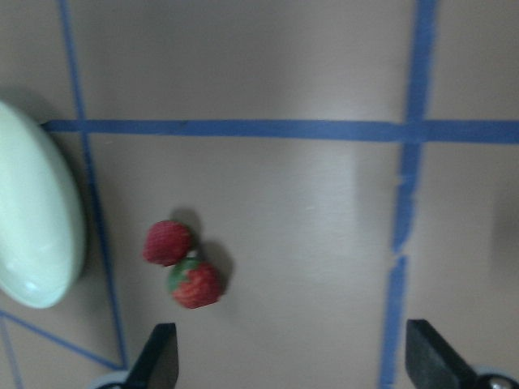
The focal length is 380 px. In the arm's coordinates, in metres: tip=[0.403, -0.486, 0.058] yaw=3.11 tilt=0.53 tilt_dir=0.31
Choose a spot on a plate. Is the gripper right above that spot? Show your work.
Plate: at (42, 222)
Where the gripper would land: (337, 268)
Offset right in the image ≈ -0.276 m
Offset up in the image ≈ -0.014 m (as if seen from straight overhead; perspective puts the point's pixel above the landing spot)
Image right, in the arm's axes = (cos(yaw), sin(yaw)) = (cos(3.11), sin(3.11)) = (-1.000, 0.032)
Image up, in the arm's axes = (-sin(yaw), cos(yaw)) = (-0.032, -1.000)
Move = offset right × image right + offset up × image up = -0.276 × (-1.000, 0.032) + (-0.014) × (-0.032, -1.000) = (0.276, 0.005) m
Goal = tip + move = (0.403, -0.486) + (0.276, 0.005) = (0.679, -0.481) m
Length of the move = √(0.276² + 0.005²) = 0.276 m
Lined up (within 0.02 m)? 0.276 ≥ 0.02, so no
